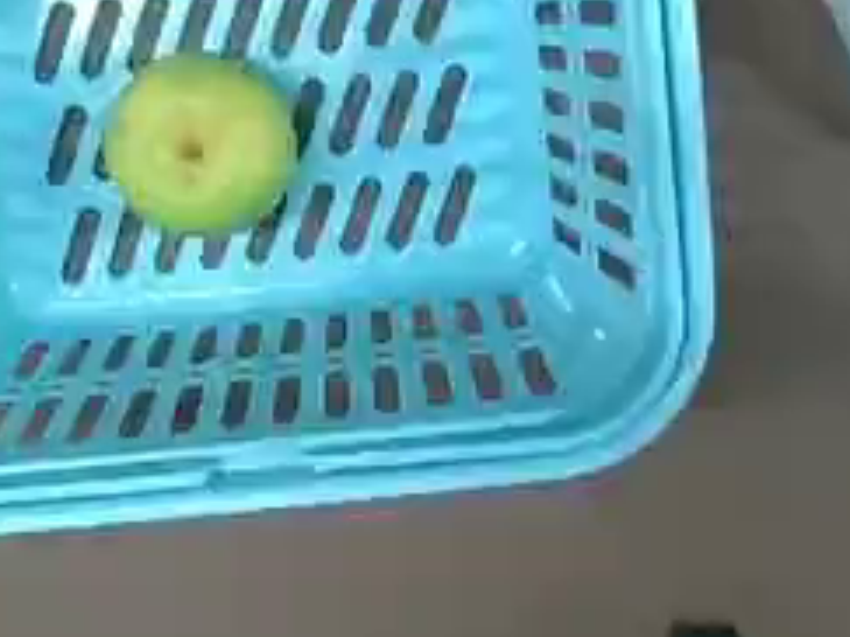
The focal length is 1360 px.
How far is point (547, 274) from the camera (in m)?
0.607
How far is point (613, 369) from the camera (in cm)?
48.4
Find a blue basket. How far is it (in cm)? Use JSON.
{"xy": [470, 306], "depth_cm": 60.9}
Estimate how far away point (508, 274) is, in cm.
62.6
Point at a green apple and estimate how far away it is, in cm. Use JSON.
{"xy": [197, 148], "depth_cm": 56.1}
